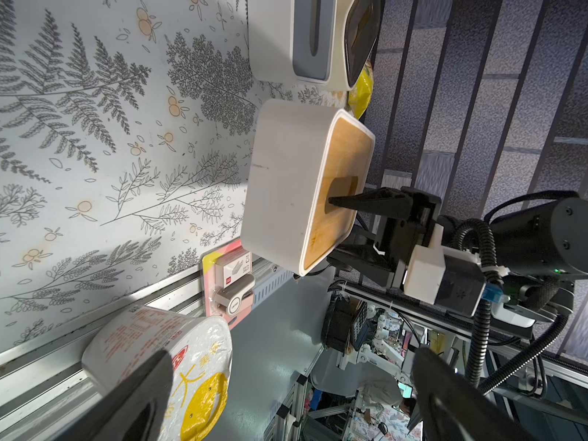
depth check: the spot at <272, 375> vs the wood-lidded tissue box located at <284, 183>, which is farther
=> The spot at <272, 375>
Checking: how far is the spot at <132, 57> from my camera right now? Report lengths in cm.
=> 19.0 cm
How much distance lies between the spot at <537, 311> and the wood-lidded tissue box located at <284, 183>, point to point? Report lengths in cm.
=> 29.6 cm
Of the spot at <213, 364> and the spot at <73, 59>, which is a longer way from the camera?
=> The spot at <213, 364>
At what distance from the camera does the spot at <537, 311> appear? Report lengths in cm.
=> 26.3 cm
